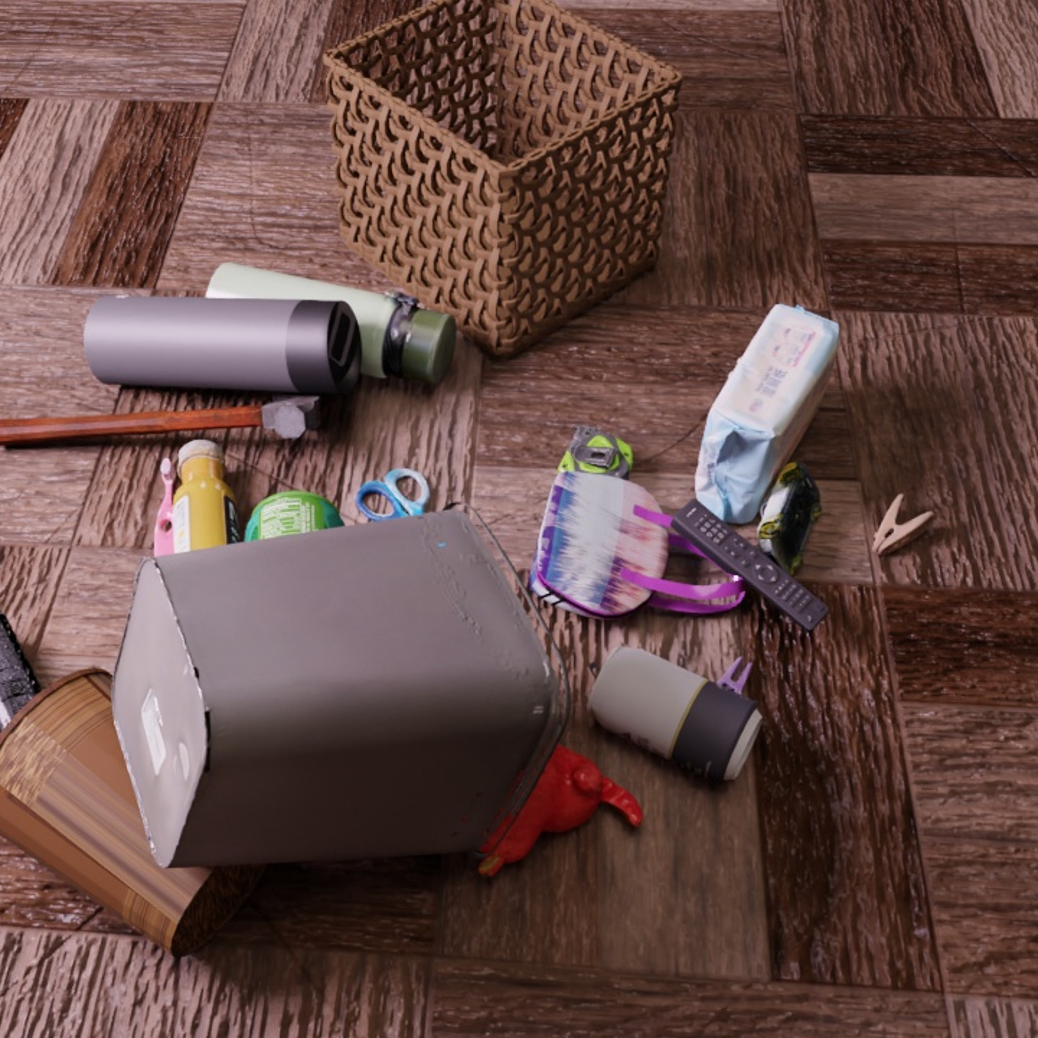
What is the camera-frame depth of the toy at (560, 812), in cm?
92.9
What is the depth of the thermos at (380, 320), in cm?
123.0
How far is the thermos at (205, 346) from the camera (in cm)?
118.4
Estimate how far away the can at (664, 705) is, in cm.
96.3
